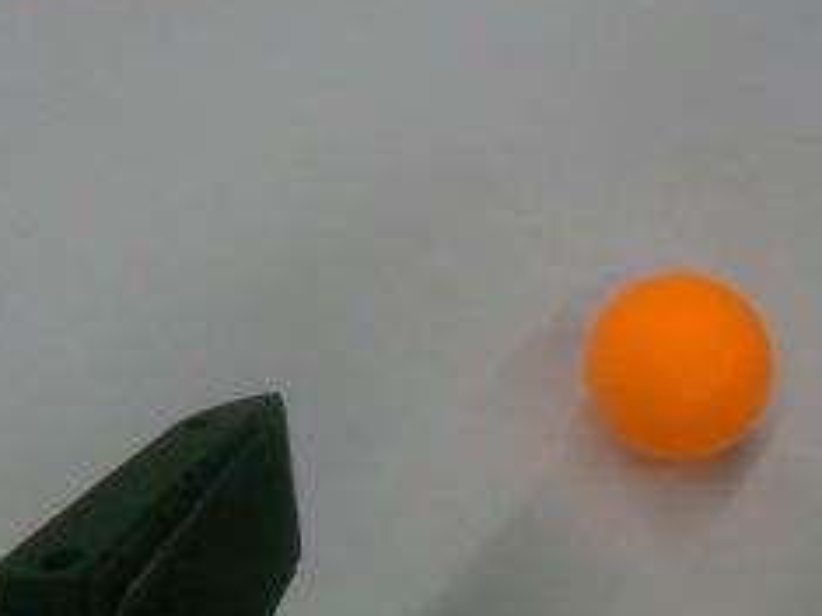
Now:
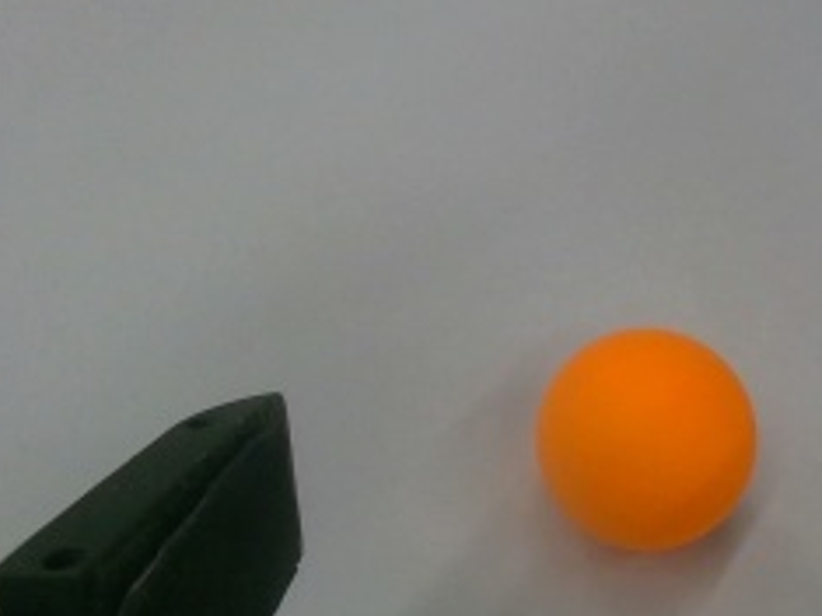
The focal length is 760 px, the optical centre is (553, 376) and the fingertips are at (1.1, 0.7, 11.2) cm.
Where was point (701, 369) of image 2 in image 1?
[728, 309]
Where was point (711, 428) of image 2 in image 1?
[735, 361]
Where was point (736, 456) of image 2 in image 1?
[755, 385]
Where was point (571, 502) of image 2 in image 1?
[614, 419]
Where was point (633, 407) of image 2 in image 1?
[671, 338]
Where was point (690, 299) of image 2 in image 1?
[712, 258]
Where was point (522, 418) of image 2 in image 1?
[571, 350]
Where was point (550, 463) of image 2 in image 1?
[597, 386]
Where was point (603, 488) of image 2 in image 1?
[643, 405]
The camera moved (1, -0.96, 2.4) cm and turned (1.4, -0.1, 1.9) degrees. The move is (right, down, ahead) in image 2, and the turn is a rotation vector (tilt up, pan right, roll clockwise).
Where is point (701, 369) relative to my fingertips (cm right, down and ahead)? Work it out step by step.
Same point in image 1: (728, 309)
Lens distortion: small
With the camera's turn undone = (728, 309) rotated by (-1.4, 0.1, -1.9) degrees = (727, 322)
Disparity in y = 322 - 369 = -47 px
Pixels from centre = 322 - 376 = -54 px
Depth = (focal length * move down - pixels from centre * move ahead) / disparity = (760 * (-0.96) - (-54) * 2.4) / (-47) = (-729.6 - (-129.6)) / (-47) = -600 / (-47) = 12.8 cm
Right of the camera = (x - centre x) * depth / focal length = (701 - 553) * 12.8 / 760 = 2.5 cm
Down from the camera = (y - centre y) * depth / focal length = (369 - 376) * 12.8 / 760 = -0.1 cm
Offset = (right, down, depth) - fingertips = (2.5, -0.1, 12.8) - (1.1, 0.7, 11.2) = (1.4, -0.8, 1.6) cm
Between the fingers? no
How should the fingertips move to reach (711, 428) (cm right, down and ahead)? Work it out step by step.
Same point in image 1: (735, 361)
Lens distortion: small
With the camera's turn undone = (735, 361) rotated by (-1.4, 0.1, -1.9) degrees = (736, 374)
Disparity in y = 374 - 428 = -54 px
Pixels from centre = 374 - 376 = -2 px
Depth = (focal length * move down - pixels from centre * move ahead) / disparity = (760 * (-0.96) - (-2) * 2.4) / (-54) = (-729.6 - (-4.8)) / (-54) = -724.8 / (-54) = 13.4 cm
Right of the camera = (x - centre x) * depth / focal length = (711 - 553) * 13.4 / 760 = 2.8 cm
Down from the camera = (y - centre y) * depth / focal length = (428 - 376) * 13.4 / 760 = 0.9 cm
Offset = (right, down, depth) - fingertips = (2.8, 0.9, 13.4) - (1.1, 0.7, 11.2) = (1.7, 0.2, 2.2) cm
Between the fingers? no
